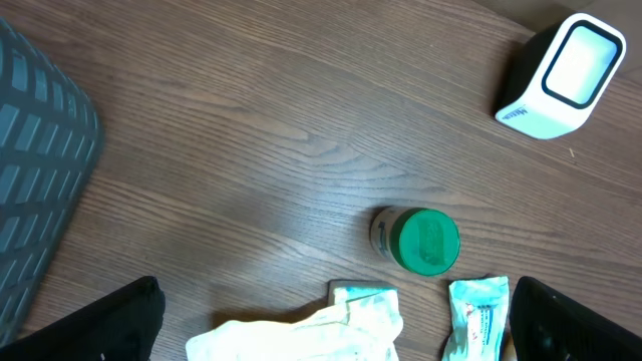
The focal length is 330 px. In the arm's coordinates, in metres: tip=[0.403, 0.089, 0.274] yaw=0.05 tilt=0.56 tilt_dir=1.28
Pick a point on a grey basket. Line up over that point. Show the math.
Grey basket: pixel (52, 134)
Where the gripper would land: (270, 228)
Offset right in the picture ≈ -0.160 m
Offset up in the picture ≈ 0.075 m
Picture right, in the arm's axes = (cos(yaw), sin(yaw)) = (cos(0.05), sin(0.05)) = (0.999, 0.050)
Picture up, in the arm's axes = (-sin(yaw), cos(yaw)) = (-0.050, 0.999)
Move = offset right × picture right + offset up × picture up = -0.160 × (0.999, 0.050) + 0.075 × (-0.050, 0.999) = (-0.164, 0.067) m
Goal = tip + move = (0.403, 0.089) + (-0.164, 0.067) = (0.239, 0.156) m
Length of the move = √((-0.164)² + 0.067²) = 0.177 m
Lined up before the move (within 0.02 m)? 0.177 ≥ 0.02, so no
